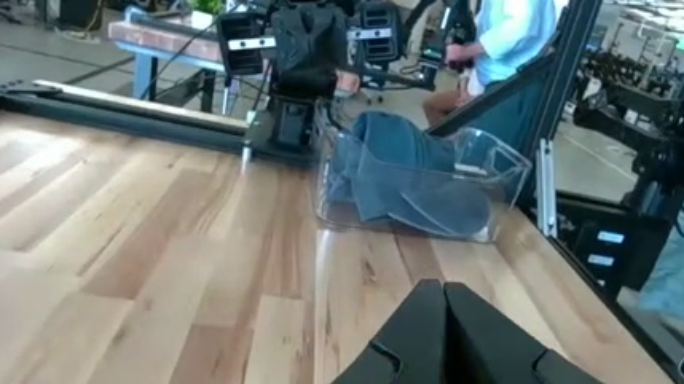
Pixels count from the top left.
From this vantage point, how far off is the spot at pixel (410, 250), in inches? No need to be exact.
20 inches.
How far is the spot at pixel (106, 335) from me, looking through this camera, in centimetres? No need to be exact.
33 centimetres.
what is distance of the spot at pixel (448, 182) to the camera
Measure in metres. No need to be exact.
0.58 metres.
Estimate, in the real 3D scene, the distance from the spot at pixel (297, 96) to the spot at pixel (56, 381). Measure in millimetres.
480 millimetres.
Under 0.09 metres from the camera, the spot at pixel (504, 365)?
Yes.
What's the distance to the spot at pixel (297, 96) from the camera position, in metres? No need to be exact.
0.70 metres.
